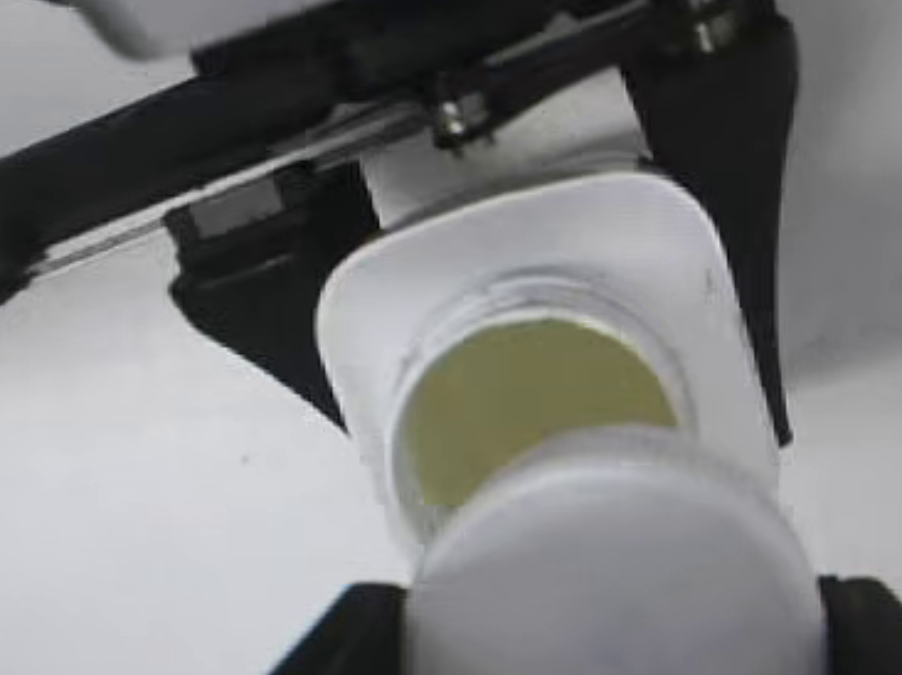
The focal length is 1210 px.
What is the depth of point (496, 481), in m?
0.10
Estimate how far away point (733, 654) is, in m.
0.10
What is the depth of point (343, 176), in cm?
19.5
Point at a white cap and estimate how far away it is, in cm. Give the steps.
Position in the image: (617, 644)
Endpoints: (407, 655), (824, 655)
Apparent span = 824 − 407 = 417 px
Real span ≈ 3.6 cm
Depth = focal length × real span ÷ apparent span = 1210 × 3.6 ÷ 417 = 10.4 cm
